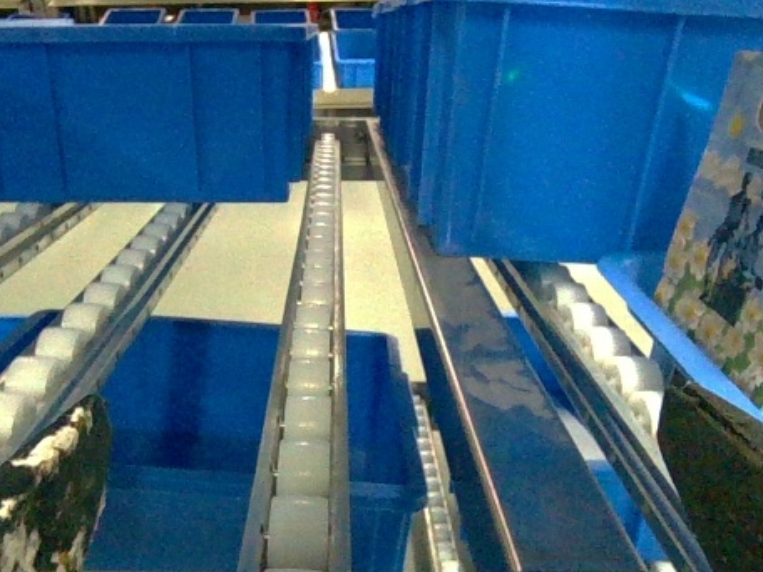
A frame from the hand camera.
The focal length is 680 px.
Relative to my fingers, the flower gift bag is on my right.
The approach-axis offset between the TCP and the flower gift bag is 0.18 metres.
